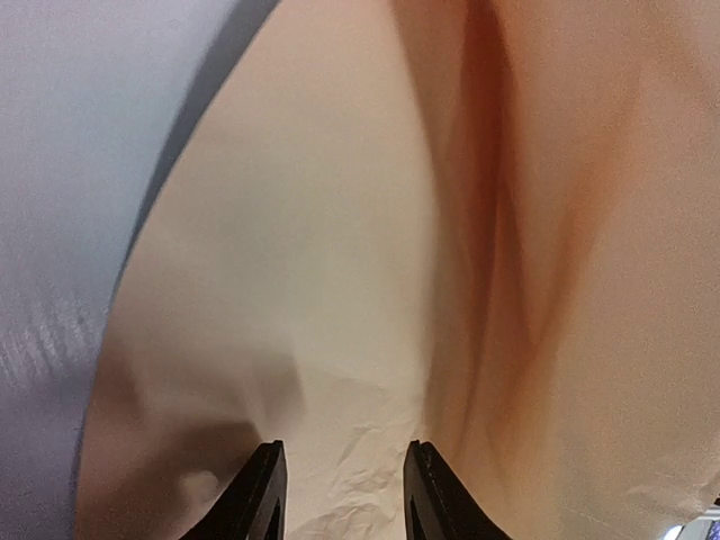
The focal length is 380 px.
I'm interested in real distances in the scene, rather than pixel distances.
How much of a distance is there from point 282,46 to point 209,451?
10.7 cm

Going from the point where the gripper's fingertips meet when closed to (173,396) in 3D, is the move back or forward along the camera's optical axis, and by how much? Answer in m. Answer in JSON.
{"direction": "back", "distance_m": 0.018}

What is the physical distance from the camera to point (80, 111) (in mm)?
56

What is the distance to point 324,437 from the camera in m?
0.118

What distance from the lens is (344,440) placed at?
125mm

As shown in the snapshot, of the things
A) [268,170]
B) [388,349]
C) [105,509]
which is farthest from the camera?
[388,349]

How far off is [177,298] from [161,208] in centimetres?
2.0

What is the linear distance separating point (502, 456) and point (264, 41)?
192mm

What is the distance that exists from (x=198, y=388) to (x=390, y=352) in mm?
79

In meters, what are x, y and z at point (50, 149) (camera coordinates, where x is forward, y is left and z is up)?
(0.052, 0.054, 0.021)

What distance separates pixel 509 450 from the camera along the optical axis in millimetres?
157

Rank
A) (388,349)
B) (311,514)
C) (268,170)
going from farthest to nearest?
1. (388,349)
2. (311,514)
3. (268,170)

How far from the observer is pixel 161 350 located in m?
0.074

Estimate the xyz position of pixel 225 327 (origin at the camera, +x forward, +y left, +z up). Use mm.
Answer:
(87, 30, -15)

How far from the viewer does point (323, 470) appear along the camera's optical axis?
0.386 feet

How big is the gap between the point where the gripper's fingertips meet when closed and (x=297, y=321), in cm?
4.1

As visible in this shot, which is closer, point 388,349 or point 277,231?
point 277,231

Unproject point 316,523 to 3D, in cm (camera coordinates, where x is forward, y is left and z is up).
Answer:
(11.5, 1.2, -9.3)

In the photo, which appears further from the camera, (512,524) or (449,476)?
(512,524)

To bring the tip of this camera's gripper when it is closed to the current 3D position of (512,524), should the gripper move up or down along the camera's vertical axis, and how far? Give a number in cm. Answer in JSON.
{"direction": "down", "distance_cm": 7.7}

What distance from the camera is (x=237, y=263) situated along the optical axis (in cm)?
8.9

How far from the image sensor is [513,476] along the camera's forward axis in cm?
15.4

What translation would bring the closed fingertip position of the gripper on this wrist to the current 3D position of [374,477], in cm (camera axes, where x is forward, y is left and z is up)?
(3.9, -0.9, -3.1)

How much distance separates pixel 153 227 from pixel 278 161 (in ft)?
0.121

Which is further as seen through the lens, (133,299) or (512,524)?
(512,524)

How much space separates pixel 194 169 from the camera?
7.9 centimetres
